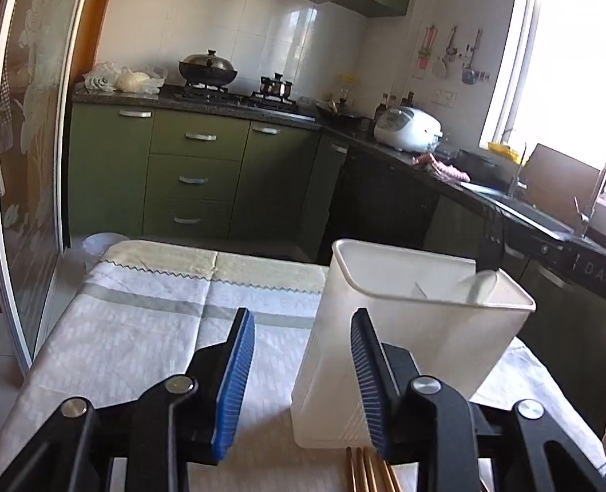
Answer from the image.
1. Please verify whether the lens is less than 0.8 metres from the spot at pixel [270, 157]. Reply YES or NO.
NO
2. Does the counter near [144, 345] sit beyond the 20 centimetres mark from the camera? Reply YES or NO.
YES
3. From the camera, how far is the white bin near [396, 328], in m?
0.185 metres
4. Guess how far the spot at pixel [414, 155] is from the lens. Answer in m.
1.559 metres
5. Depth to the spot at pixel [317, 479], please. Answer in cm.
22.2 centimetres
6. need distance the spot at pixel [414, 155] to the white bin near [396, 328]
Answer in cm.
152.7 centimetres
